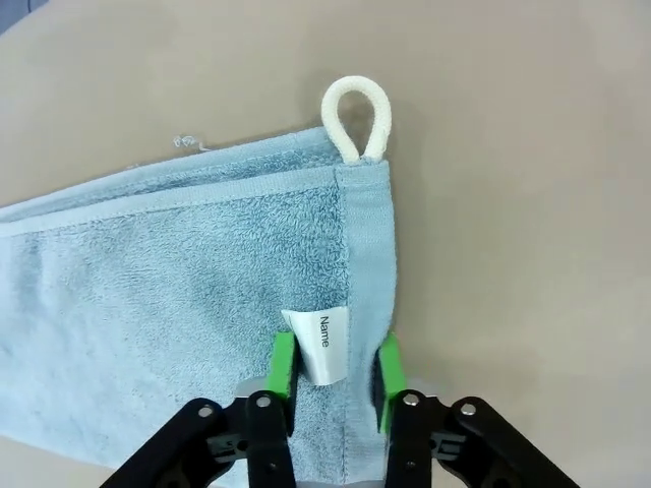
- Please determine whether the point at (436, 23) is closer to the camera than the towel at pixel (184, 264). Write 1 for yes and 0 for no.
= 1
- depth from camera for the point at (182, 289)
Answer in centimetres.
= 14.7
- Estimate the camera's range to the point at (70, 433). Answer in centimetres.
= 18.9
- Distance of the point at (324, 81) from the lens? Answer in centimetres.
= 12.6
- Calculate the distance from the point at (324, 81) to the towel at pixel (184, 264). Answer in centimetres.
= 9.1
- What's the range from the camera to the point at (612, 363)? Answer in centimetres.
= 15.1
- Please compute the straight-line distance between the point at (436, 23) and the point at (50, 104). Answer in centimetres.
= 17.8
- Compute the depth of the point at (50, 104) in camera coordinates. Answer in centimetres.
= 13.2
